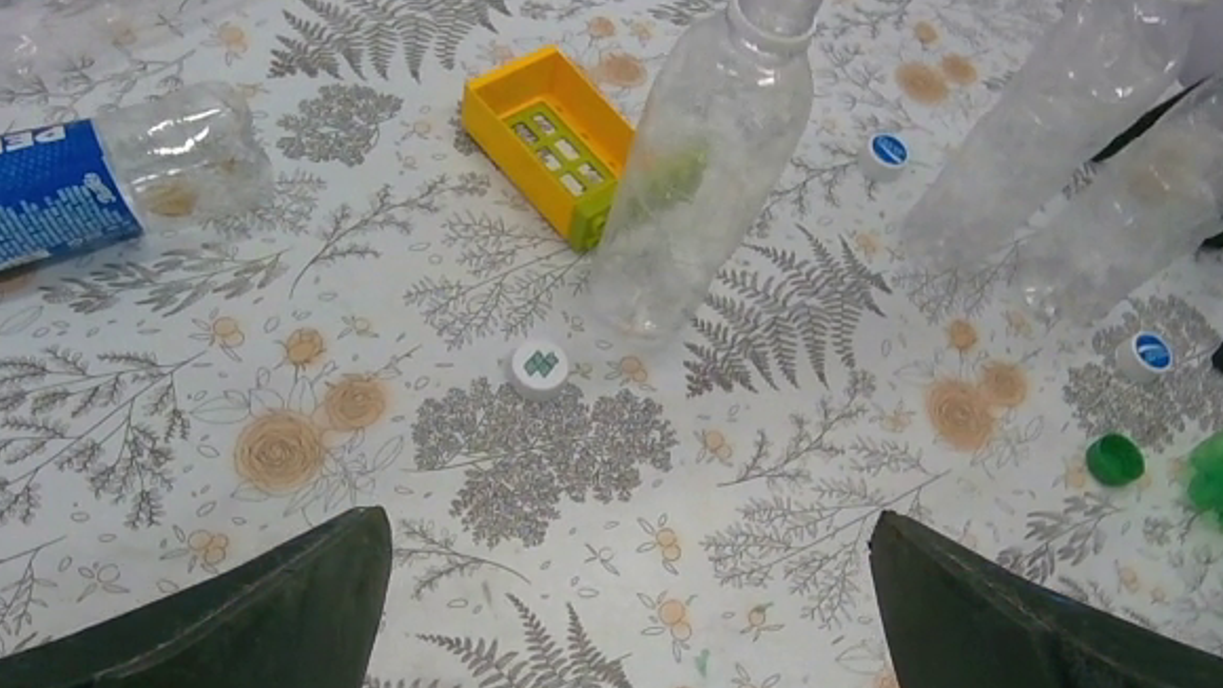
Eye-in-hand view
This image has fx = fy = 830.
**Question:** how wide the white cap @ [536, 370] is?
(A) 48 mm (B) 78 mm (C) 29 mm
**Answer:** (C)

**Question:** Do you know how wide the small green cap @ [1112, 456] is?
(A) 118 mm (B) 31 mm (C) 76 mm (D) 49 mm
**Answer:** (B)

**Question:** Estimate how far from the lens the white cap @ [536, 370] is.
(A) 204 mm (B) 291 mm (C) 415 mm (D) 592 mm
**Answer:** (C)

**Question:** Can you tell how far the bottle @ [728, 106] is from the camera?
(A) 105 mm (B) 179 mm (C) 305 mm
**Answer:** (C)

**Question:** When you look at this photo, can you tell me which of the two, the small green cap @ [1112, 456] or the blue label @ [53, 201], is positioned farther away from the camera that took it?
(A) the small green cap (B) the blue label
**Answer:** (A)

